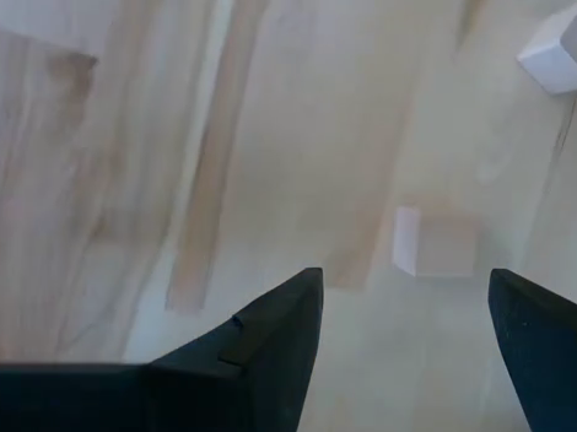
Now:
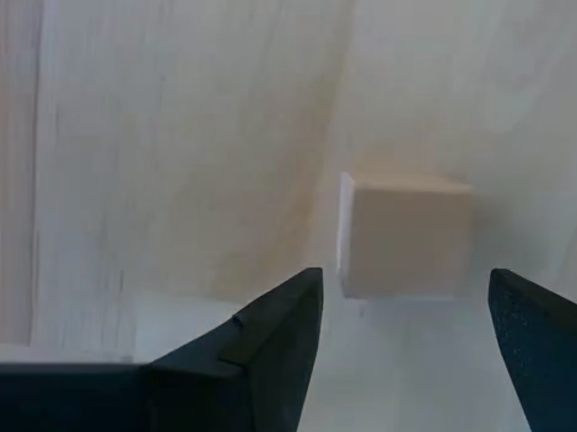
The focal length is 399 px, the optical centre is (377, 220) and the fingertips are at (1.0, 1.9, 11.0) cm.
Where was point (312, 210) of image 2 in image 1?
[380, 229]
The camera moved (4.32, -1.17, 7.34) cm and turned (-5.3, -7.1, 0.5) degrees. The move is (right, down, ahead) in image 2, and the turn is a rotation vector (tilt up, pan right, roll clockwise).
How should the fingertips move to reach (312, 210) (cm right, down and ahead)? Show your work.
Match in image 1: (380, 229)
Lens distortion: small
Corrected for the turn = (380, 229) rotated by (5.3, 7.1, -0.5) degrees = (430, 192)
Disparity in x = 430 - 312 = 118 px
Pixels from centre = 430 - 377 = 53 px
Depth = (focal length × move right - pixels from centre × move ahead) / disparity = (399 × 4.32 - 53 × 7.34) / 118 = (1723.68 - 389.02) / 118 = 1334.66 / 118 = 11.3 cm
Right of the camera = (x - centre x) × depth / focal length = (312 - 377) × 11.3 / 399 = -1.8 cm
Down from the camera = (y - centre y) × depth / focal length = (210 - 220) × 11.3 / 399 = -0.3 cm
From the fingertips = (right, down, depth) - fingertips = (-1.8, -0.3, 11.3) - (1.0, 1.9, 11.0) = (-2.8, -2.2, 0.3) cm
Would the fingertips close on that exact spot? no
